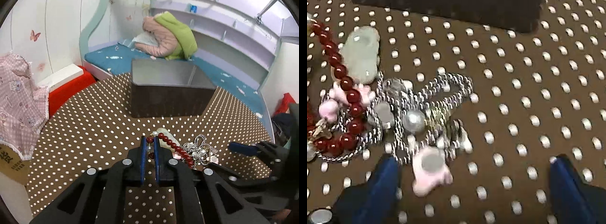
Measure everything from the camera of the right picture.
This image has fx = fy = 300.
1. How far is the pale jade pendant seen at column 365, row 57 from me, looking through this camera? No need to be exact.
164 mm
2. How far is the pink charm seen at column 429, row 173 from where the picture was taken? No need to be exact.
124 mm
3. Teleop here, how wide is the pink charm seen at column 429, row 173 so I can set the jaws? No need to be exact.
15 mm
